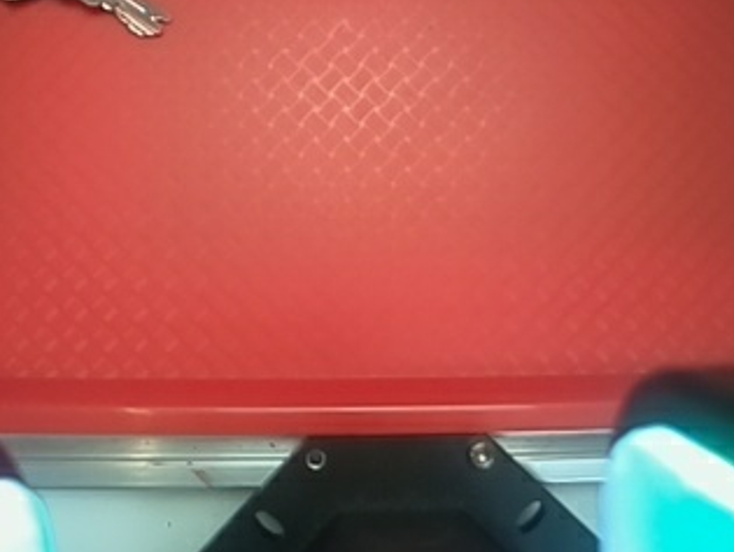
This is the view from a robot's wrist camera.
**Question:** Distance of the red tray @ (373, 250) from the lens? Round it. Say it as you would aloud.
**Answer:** Eleven inches.

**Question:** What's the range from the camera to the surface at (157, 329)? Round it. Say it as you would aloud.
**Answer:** Eleven inches.

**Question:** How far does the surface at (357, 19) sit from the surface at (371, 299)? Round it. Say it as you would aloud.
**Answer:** Four inches.

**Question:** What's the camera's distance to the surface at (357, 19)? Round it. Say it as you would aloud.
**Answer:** Eleven inches.

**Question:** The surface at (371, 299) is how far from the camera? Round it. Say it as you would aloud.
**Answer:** Eleven inches.

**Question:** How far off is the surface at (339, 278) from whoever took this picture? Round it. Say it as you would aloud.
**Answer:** Eleven inches.

